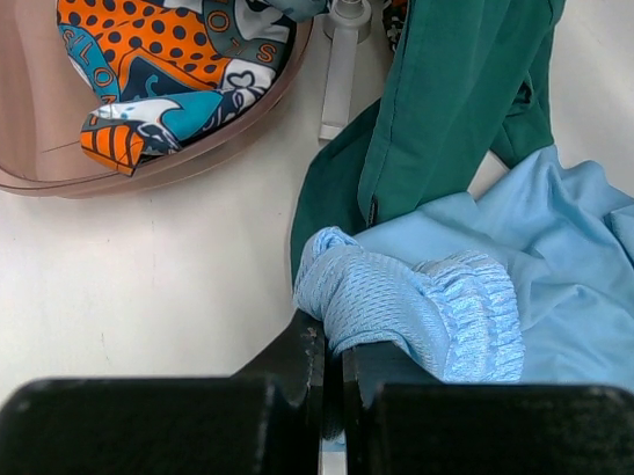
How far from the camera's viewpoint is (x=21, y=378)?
400 mm

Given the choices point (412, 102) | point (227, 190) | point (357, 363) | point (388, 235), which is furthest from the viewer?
point (227, 190)

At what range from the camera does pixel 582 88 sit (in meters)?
0.524

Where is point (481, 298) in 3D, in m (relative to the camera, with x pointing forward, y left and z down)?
(0.141, -0.052, 0.019)

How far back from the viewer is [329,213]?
44.8 cm

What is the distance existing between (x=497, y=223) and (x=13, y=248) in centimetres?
47.3

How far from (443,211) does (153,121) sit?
25.1cm

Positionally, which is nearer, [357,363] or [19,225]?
[357,363]

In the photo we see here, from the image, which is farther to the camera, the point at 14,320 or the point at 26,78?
the point at 26,78

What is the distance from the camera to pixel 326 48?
551 mm

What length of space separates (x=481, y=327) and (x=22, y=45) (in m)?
0.615

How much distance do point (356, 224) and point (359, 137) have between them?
9.6 centimetres

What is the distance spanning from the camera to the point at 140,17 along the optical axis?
450 mm

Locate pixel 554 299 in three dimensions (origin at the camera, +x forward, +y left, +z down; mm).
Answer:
(386, -208, 54)

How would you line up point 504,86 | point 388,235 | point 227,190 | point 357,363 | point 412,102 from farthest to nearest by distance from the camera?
point 227,190 > point 504,86 > point 388,235 > point 412,102 > point 357,363

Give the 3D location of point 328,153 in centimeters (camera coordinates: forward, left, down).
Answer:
(47.2, -1.1, -8.8)

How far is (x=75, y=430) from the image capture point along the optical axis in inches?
1.31

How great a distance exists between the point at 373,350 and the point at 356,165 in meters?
0.373

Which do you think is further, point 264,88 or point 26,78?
point 26,78

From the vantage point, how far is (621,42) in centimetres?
55.3

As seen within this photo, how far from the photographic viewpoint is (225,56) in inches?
17.25

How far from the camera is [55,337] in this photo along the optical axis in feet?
1.358

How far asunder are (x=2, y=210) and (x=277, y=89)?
12.10 inches
